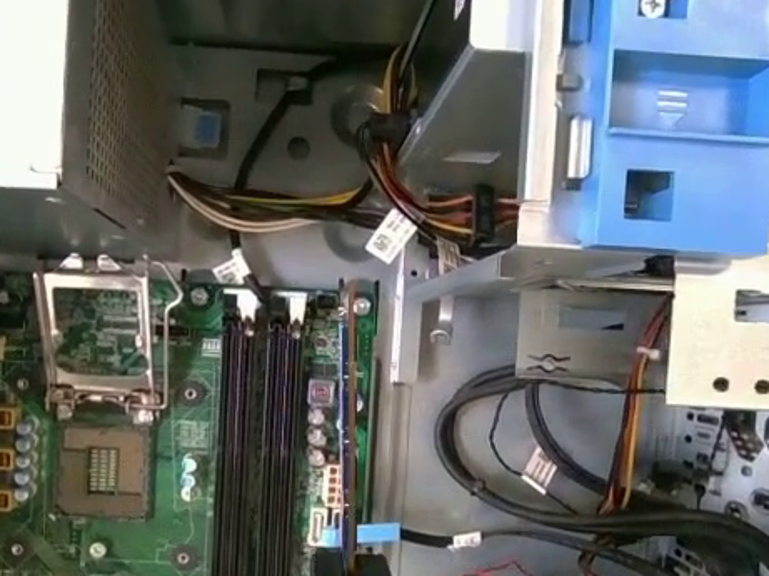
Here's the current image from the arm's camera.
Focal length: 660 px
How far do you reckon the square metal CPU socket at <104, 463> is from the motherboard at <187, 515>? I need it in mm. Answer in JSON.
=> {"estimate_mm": 44}
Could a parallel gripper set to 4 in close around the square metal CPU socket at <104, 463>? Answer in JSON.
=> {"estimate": true}
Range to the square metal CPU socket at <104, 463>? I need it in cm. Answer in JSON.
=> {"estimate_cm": 29.6}
